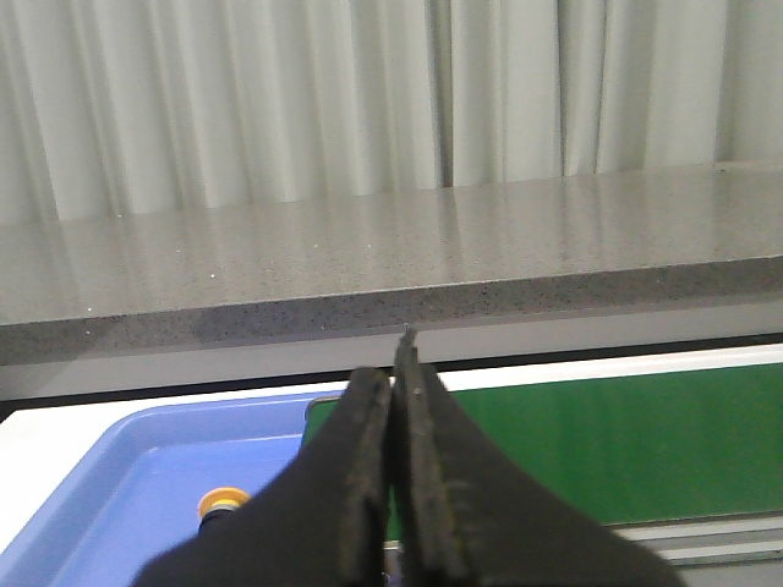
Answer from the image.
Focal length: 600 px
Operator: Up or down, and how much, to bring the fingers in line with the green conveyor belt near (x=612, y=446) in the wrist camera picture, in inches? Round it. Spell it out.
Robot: Down six inches
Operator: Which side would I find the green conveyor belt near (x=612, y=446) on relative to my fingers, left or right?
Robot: Right
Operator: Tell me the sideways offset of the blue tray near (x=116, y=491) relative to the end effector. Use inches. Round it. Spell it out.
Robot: Left eight inches
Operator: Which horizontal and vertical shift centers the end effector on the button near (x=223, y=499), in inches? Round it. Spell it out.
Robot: Left four inches; down nine inches
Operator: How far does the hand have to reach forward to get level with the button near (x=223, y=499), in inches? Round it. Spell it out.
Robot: Nine inches
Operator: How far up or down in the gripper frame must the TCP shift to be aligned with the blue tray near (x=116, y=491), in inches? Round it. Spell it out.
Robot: Down ten inches
